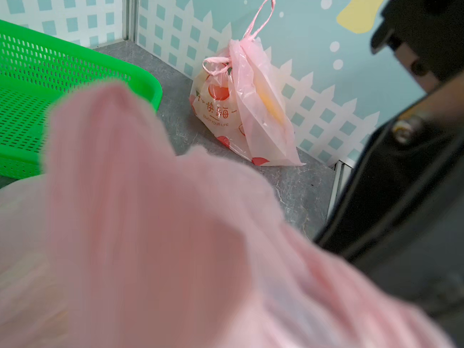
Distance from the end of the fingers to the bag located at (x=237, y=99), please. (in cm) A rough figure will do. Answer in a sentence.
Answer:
The gap is 43cm.
